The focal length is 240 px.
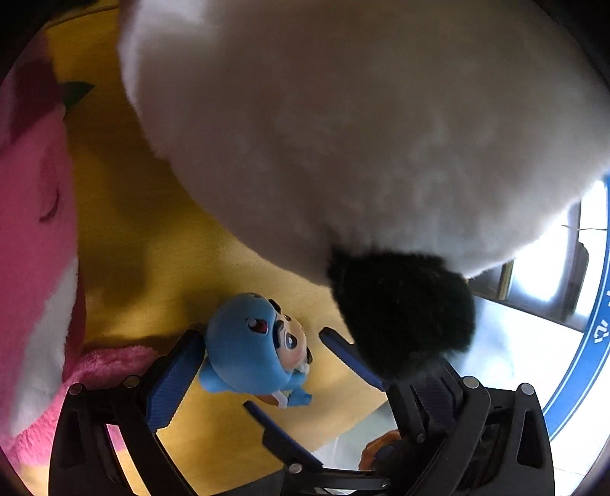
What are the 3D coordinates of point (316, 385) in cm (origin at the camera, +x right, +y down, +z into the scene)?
(1.2, 11.0, 18.6)

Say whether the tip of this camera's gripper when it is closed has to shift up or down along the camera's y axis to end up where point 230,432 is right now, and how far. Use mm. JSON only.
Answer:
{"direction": "down", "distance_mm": 103}

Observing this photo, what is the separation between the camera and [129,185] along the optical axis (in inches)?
3.33

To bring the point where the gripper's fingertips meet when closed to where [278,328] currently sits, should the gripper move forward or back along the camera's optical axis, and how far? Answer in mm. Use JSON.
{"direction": "back", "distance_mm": 29}

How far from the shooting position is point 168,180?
9.6 centimetres

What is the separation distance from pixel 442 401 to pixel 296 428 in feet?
0.575

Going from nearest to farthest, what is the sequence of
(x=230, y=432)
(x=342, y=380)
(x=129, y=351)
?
(x=129, y=351), (x=230, y=432), (x=342, y=380)

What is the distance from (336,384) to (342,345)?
0.305 ft

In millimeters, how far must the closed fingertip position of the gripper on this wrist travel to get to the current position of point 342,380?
122

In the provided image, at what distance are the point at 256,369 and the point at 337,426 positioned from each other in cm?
21.4

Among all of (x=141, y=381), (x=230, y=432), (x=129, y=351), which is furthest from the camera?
(x=230, y=432)

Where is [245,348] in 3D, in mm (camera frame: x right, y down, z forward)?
(-24, 36, 91)

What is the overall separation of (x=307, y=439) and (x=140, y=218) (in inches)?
10.01

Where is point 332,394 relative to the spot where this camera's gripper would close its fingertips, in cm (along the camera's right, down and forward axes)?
(3.0, 9.8, 7.5)

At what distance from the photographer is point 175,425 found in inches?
4.57

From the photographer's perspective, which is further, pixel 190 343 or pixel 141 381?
pixel 190 343

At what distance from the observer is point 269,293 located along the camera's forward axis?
5.65 inches

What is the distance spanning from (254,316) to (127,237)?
7.3cm

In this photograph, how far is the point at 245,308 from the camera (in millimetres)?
99

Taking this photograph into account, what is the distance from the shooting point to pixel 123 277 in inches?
3.57

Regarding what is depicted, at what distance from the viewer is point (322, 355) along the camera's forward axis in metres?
0.182

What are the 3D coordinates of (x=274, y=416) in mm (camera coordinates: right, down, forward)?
(-24, 131, 166)

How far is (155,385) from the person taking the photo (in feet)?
0.212

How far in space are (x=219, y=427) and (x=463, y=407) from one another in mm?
165

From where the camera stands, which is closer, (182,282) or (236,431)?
(182,282)

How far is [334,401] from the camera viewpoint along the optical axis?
21.1cm
